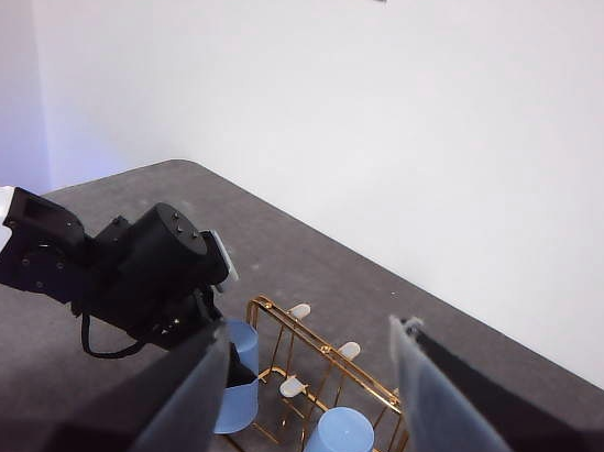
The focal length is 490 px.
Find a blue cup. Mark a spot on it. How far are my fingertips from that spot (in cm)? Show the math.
Where the fingertips would meet: at (319, 331), depth ≈ 13.4 cm
Blue cup: at (341, 438), depth ≈ 47.6 cm
Ahead = object depth - fingertip depth = 47.6 - 13.4 = 34.2 cm
Right of the fingertips ≈ 2.1 cm
Down from the fingertips ≈ 16.8 cm
Distance = sqrt(ahead^2 + right^2 + down^2) = sqrt(34.2^2 + 2.1^2 + 16.8^2) = 38.2 cm
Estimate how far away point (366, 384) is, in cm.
52.3
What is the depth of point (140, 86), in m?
1.184
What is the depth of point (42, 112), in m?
1.407
